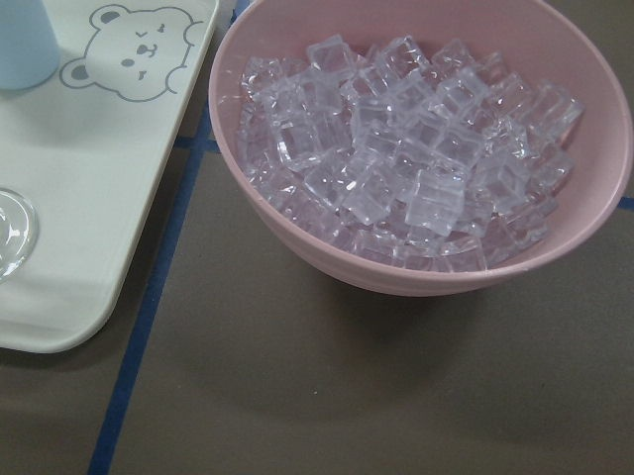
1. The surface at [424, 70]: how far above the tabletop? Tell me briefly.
Its height is 6 cm.
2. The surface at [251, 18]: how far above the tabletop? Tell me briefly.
It's 9 cm up.
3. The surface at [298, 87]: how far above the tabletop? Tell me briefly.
Its height is 7 cm.
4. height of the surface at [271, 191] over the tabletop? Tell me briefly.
Its height is 6 cm.
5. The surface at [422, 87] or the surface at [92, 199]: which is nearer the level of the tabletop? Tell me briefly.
It's the surface at [92, 199].
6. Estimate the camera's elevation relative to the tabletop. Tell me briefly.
It's 26 cm up.
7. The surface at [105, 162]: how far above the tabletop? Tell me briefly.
It's 0 cm up.
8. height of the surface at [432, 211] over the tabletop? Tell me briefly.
Its height is 6 cm.
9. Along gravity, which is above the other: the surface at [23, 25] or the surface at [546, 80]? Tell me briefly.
It's the surface at [546, 80].
